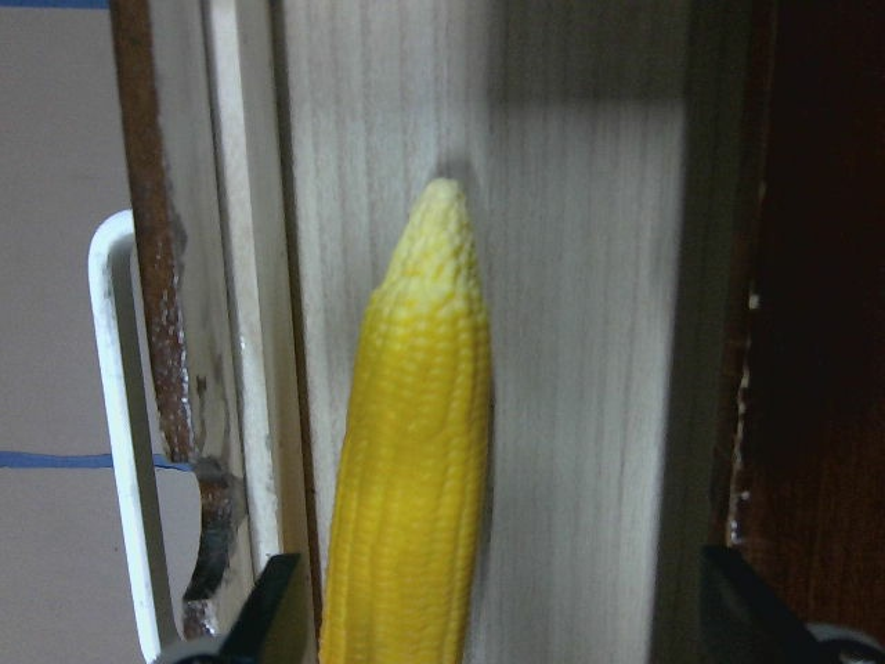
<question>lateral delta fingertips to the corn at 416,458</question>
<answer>Estimate: 21 mm left.</answer>
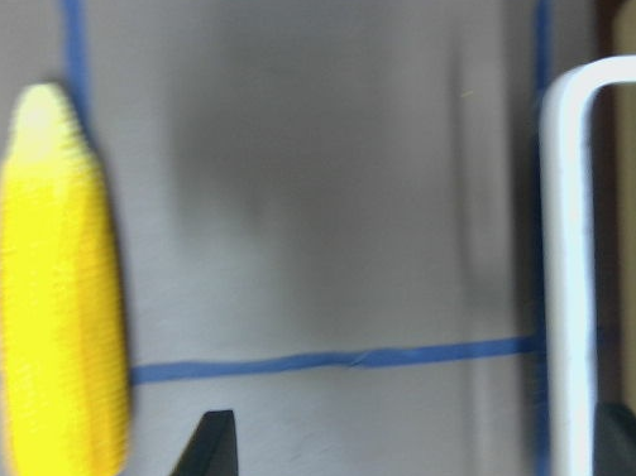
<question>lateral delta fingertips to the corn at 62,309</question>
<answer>Estimate: 141 mm left.</answer>
